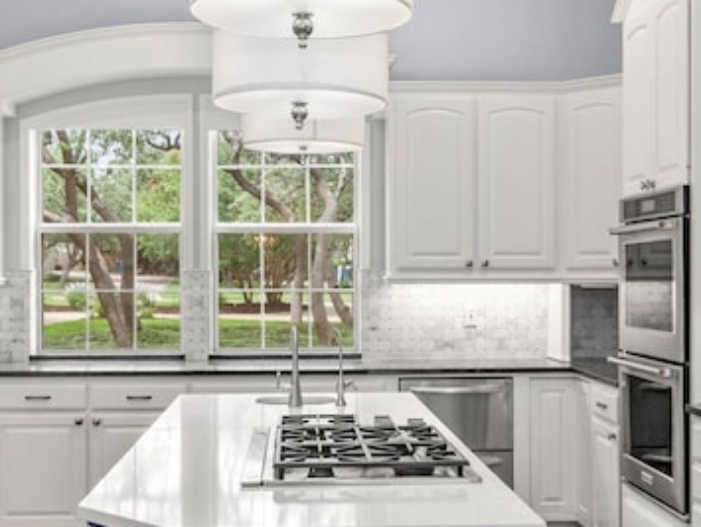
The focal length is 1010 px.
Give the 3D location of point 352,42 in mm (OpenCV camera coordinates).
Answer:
(5, -603, 2758)

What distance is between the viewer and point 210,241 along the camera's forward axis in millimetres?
6096

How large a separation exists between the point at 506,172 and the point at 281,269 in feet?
4.91

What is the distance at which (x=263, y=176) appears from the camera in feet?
20.3

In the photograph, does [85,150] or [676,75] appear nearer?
[676,75]

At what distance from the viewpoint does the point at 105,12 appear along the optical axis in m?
5.90

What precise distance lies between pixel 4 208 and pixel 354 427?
11.4 feet

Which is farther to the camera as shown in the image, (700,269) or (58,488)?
(58,488)

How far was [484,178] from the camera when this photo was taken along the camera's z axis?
5.72 m

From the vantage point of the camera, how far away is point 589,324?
19.3ft

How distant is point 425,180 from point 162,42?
1680 mm

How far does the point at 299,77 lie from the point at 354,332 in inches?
144

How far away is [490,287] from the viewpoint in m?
6.08

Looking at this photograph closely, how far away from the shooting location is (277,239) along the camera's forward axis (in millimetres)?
6201

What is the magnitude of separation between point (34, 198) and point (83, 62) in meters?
0.92

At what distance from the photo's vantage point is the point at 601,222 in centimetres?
558

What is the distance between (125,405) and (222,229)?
4.27 ft

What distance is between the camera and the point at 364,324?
6070 mm

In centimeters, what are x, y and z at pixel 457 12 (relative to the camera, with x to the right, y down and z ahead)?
(64, -150, 605)

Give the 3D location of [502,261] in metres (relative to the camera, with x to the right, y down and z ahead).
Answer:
(0.86, -0.01, 5.72)

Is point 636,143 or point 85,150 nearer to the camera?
point 636,143
